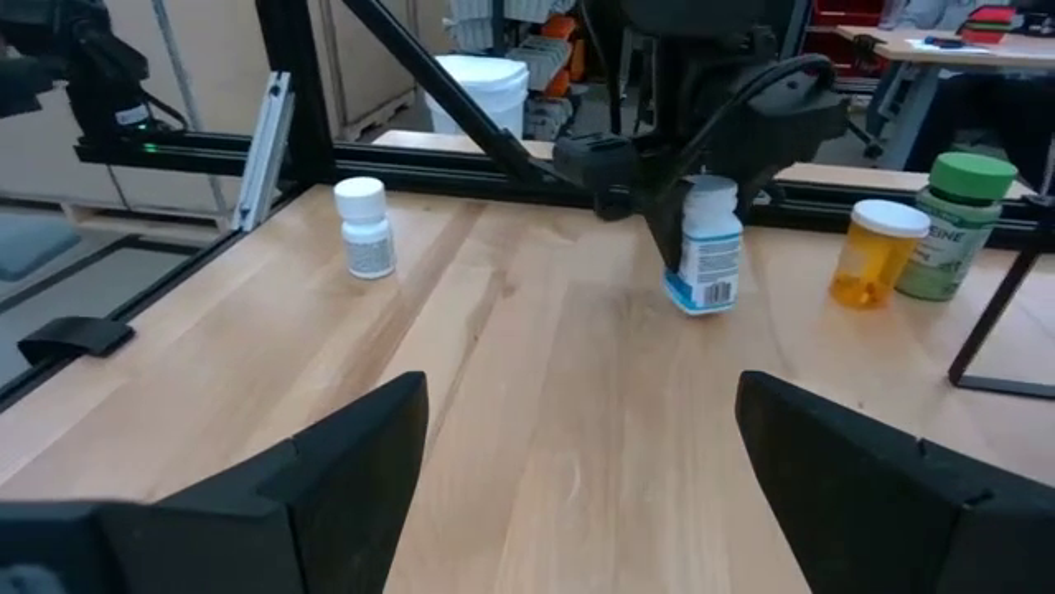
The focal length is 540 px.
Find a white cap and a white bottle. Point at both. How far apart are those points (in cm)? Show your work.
White cap: at (884, 216), depth ≈ 35.0 cm
White bottle: at (360, 190), depth ≈ 36.4 cm
Difference in the image plane ≈ 35.0 cm
Depth difference = 36.4 − 35.0 = 1.4 cm
Total distance = √(difference in the image plane² + depth difference²) = √(35.0² + 1.4²) = 35.0 cm
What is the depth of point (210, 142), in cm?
57.1
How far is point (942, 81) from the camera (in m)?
2.224
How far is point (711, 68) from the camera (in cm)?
28.7
